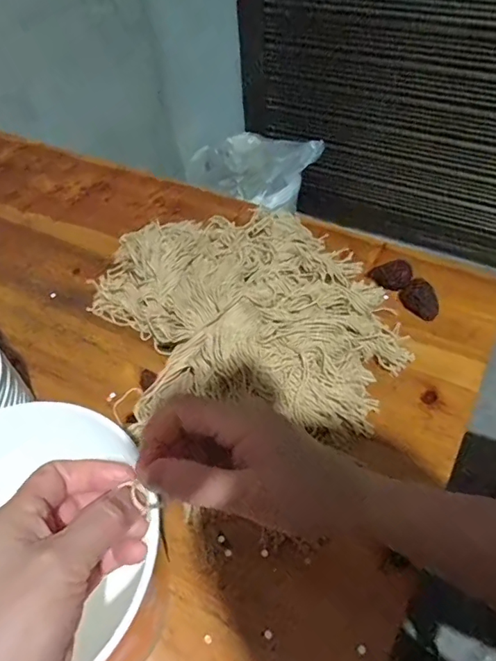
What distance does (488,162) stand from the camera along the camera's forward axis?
126.5 centimetres

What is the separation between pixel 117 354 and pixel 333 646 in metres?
0.318

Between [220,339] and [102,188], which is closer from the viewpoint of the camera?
[220,339]

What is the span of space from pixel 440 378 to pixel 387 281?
0.124 meters

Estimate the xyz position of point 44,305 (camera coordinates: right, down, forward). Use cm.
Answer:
(-23.2, -2.8, 54.9)

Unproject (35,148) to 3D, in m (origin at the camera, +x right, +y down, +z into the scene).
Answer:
(-0.335, -0.288, 0.760)

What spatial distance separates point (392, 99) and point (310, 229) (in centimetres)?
92.9

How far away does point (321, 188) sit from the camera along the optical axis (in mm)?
1638

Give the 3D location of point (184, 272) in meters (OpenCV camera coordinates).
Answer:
(-0.066, -0.060, 0.501)

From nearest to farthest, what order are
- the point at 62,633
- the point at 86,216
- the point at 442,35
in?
the point at 62,633
the point at 86,216
the point at 442,35

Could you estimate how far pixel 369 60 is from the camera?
1273mm

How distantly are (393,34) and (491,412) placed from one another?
3.189ft

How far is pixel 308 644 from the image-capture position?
0.328 metres

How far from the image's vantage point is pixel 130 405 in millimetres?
454

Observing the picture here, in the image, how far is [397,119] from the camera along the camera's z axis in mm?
1343

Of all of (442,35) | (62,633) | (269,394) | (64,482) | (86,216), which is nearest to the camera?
(62,633)

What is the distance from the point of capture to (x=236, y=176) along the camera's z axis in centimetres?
120.3

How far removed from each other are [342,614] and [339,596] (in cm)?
1.1

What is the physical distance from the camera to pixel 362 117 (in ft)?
4.603

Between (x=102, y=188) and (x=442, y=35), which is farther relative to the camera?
(x=442, y=35)

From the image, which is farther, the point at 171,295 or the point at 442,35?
the point at 442,35

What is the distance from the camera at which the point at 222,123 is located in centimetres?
166.7

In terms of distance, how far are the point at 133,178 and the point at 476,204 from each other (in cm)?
107.1
